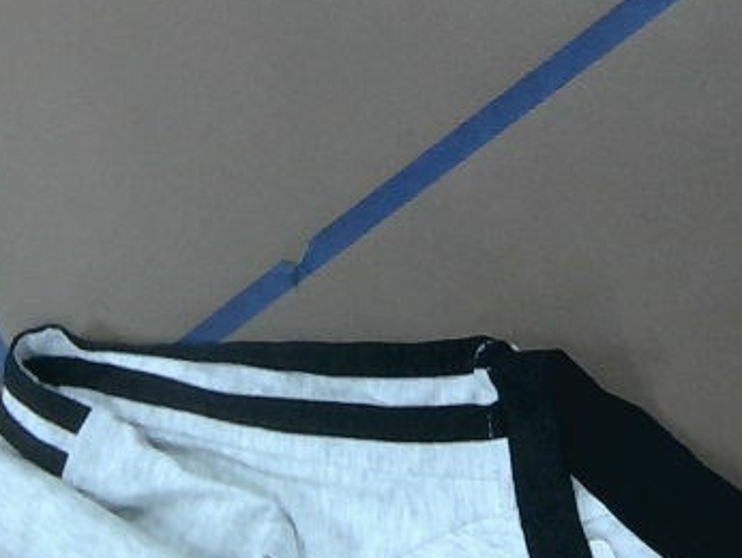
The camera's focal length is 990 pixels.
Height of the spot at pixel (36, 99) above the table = 0.0cm
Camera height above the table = 28.8cm
